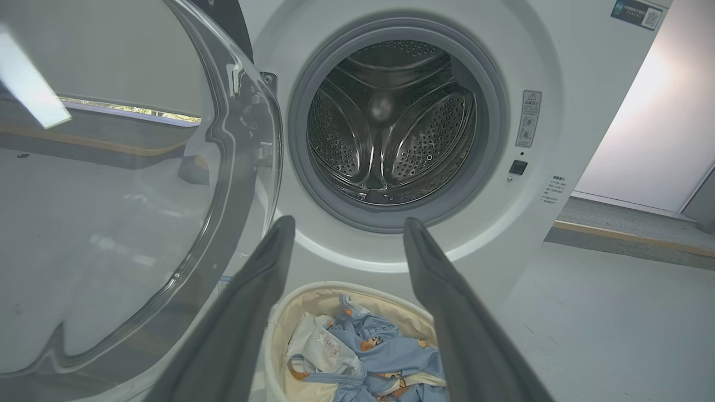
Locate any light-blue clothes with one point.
(380, 358)
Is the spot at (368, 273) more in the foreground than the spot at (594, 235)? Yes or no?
yes
